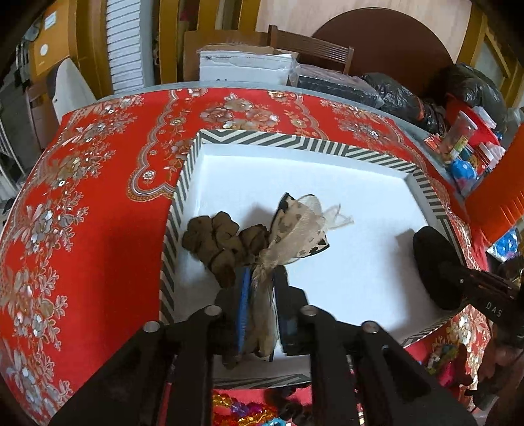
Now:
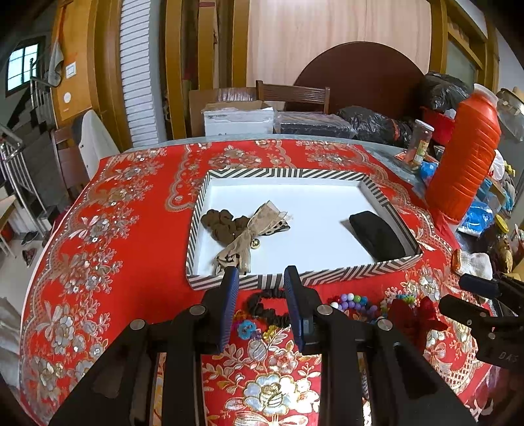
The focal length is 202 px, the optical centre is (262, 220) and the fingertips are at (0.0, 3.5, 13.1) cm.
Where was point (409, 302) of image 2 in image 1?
[451, 357]
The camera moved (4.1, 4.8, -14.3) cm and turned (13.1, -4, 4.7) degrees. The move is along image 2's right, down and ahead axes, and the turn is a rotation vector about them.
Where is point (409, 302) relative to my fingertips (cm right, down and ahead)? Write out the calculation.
Match in image 1: (451, 357)
Lens distortion: too large to triangulate
Estimated depth ≈ 19.8 cm
Right of the camera ≈ 19.6 cm
Down from the camera ≈ 11.0 cm
From the fingertips = (right, down, depth) - fingertips = (19.6, 11.0, 19.8) - (0.0, 3.5, 13.1) = (19.6, 7.5, 6.7) cm
Is that point where the fingertips would close? no
